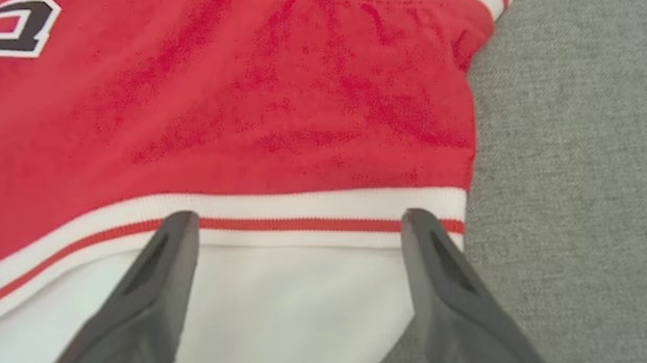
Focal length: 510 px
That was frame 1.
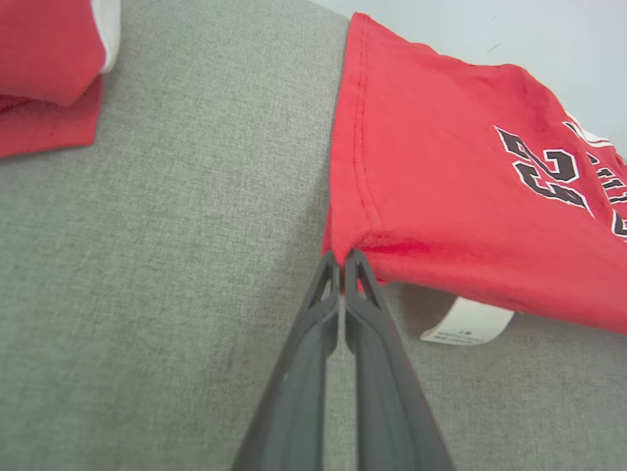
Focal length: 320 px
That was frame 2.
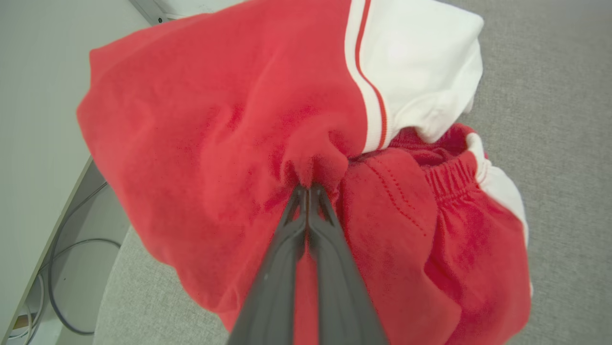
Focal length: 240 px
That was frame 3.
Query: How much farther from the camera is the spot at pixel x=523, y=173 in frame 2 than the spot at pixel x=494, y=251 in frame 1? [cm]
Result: 7.9
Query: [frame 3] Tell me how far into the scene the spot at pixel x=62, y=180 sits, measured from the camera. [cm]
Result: 49.1
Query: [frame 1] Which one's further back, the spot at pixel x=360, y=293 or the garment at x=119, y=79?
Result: garment at x=119, y=79
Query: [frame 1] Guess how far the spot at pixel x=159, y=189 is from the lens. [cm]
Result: 14.3
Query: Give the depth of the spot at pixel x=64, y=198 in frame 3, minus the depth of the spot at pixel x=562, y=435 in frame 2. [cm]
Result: 35.6
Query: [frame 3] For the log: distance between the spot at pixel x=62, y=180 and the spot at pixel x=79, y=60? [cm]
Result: 26.1
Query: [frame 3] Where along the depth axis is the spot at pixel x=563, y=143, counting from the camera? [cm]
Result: 13.1
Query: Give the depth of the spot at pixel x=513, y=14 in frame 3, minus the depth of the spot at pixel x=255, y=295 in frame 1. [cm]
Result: 4.0
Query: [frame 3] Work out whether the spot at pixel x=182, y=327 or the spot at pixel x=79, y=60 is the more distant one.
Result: spot at pixel x=79, y=60
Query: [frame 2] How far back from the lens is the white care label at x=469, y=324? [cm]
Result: 12.3
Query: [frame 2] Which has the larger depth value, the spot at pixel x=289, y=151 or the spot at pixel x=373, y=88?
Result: spot at pixel x=373, y=88
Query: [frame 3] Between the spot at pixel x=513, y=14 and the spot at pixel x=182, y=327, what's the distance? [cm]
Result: 33.6
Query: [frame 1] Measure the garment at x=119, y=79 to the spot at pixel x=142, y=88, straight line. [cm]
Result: 0.9
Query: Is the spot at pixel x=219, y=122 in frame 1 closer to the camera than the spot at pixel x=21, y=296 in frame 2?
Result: No
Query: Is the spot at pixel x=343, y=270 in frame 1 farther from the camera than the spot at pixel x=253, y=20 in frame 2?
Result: No
